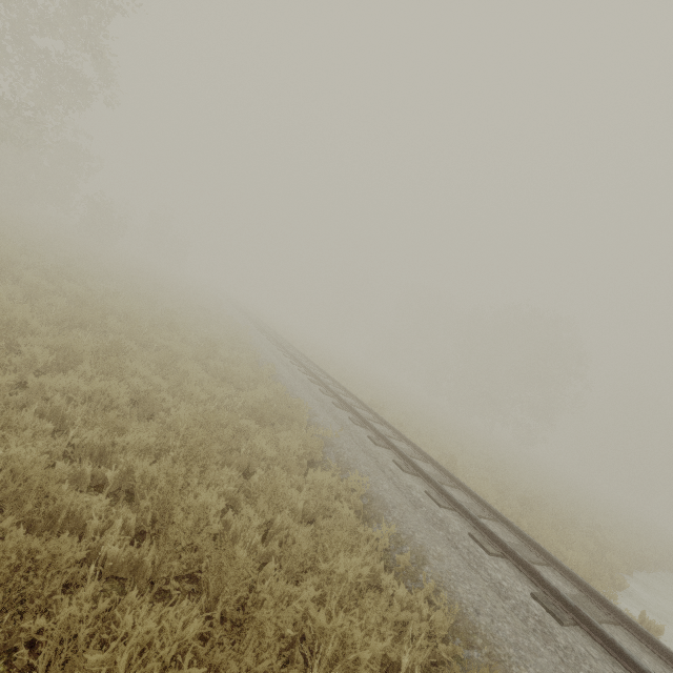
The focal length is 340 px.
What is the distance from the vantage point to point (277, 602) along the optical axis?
3.31 m

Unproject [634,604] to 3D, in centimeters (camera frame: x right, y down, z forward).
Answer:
(851, 764, 960)

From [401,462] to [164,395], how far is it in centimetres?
561

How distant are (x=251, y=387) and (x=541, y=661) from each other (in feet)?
26.1

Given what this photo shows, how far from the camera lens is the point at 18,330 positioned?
5973mm

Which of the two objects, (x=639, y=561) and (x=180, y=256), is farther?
(x=180, y=256)

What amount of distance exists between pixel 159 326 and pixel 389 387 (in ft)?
83.6

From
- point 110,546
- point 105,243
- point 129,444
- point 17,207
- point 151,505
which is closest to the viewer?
point 110,546

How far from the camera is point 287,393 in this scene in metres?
9.78

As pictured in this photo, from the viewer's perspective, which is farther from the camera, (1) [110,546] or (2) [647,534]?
(2) [647,534]

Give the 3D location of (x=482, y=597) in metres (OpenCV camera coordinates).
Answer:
(1.99, 3.58, 4.61)

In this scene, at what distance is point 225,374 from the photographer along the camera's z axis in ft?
30.2

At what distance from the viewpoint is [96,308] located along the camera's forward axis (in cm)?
852

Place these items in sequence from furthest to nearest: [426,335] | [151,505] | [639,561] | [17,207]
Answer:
[426,335]
[17,207]
[639,561]
[151,505]

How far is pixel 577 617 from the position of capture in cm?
485

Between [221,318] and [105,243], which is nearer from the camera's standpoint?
[221,318]

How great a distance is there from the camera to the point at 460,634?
3982 mm

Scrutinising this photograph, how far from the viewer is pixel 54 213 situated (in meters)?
34.1

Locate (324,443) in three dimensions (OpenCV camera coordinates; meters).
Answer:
(-0.29, 2.54, 8.01)

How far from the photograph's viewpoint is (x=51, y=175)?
25500 millimetres
